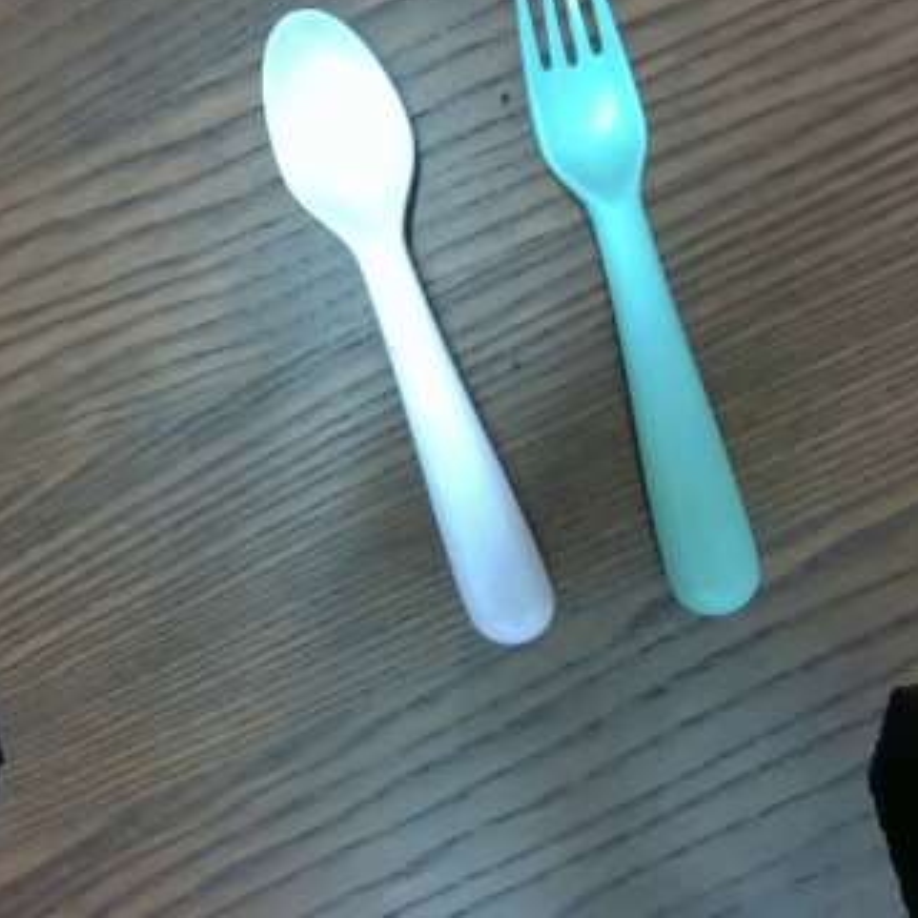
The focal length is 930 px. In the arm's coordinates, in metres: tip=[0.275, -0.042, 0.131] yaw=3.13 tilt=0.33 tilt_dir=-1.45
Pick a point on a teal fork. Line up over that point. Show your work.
Teal fork: at (579, 87)
Spot straight below the gripper: (447, 486)
Gap right in the picture ≈ 0.029 m
Gap up in the picture ≈ 0.095 m
Picture right, in the arm's axes = (cos(yaw), sin(yaw)) = (cos(3.13), sin(3.13)) = (-1.000, 0.012)
Picture up, in the arm's axes = (-sin(yaw), cos(yaw)) = (-0.012, -1.000)
Move = gap right × picture right + gap up × picture up = 0.029 × (-1.000, 0.012) + 0.095 × (-0.012, -1.000) = (-0.030, -0.095) m
New position = tip + move = (0.275, -0.042) + (-0.030, -0.095) = (0.245, -0.137) m
Distance to move = √((-0.030)² + (-0.095)²) = 0.100 m
Lined up before moving (within 0.02 m)? 0.100 ≥ 0.02, so no
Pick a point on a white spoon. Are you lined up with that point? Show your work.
White spoon: at (344, 144)
Spot straight below the gripper: (447, 486)
Gap right in the picture ≈ -0.025 m
Gap up in the picture ≈ 0.082 m
Picture right, in the arm's axes = (cos(yaw), sin(yaw)) = (cos(3.13), sin(3.13)) = (-1.000, 0.012)
Picture up, in the arm's axes = (-sin(yaw), cos(yaw)) = (-0.012, -1.000)
Move = gap right × picture right + gap up × picture up = -0.025 × (-1.000, 0.012) + 0.082 × (-0.012, -1.000) = (0.024, -0.082) m
New position = tip + move = (0.275, -0.042) + (0.024, -0.082) = (0.299, -0.124) m
Distance to move = √(0.024² + (-0.082)²) = 0.085 m
Lined up (within 0.02 m)? 0.085 ≥ 0.02, so no
